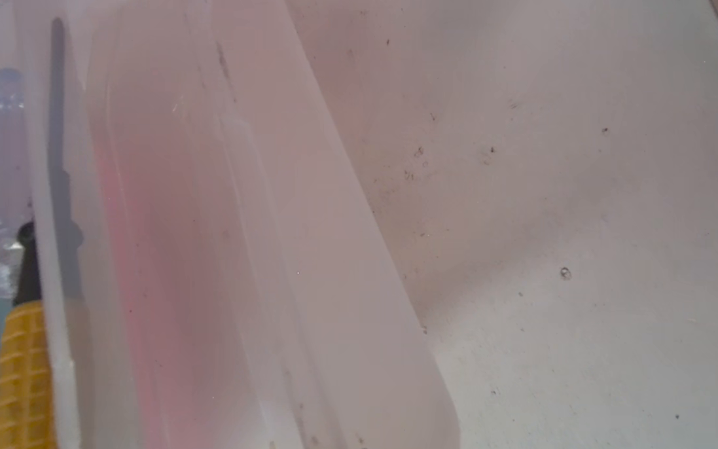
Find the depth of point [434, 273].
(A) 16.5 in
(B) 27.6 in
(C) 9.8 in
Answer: C
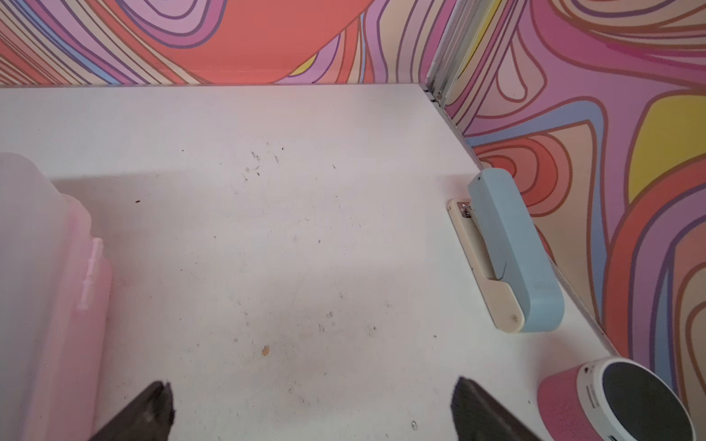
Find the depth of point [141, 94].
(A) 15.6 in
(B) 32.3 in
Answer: A
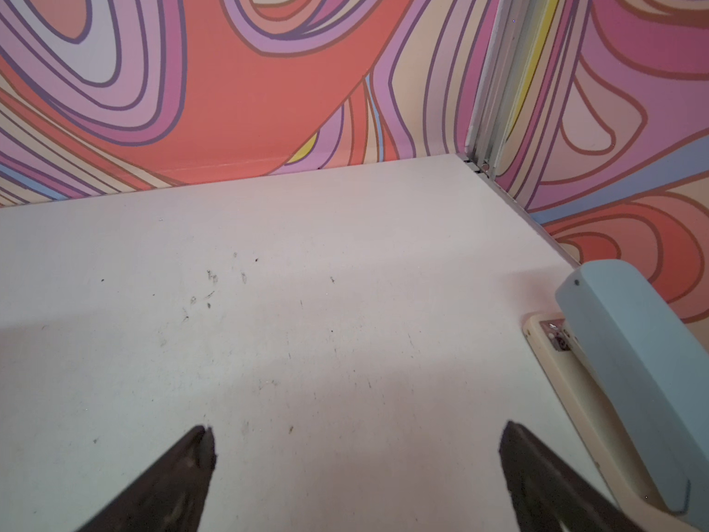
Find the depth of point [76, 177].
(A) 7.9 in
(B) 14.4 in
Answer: B
